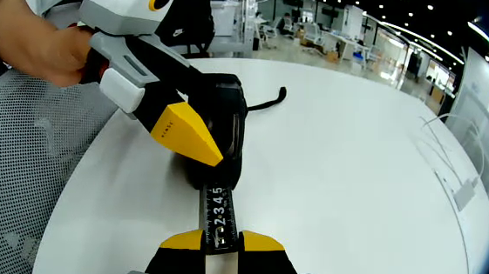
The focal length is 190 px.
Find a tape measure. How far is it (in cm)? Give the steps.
Location: (219, 218)
Opposite edges: (204, 220), (235, 217)
Size in the image = sqrt((235 - 204)**2 + (220 - 217)**2) = 31 px
Actual size ~ 2.2 cm
Distance = focal length * actual size / size in the image = 190 * 2.2 / 31 = 13.5 cm
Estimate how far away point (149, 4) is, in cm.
11.1
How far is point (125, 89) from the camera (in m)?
0.10
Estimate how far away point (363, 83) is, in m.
0.44
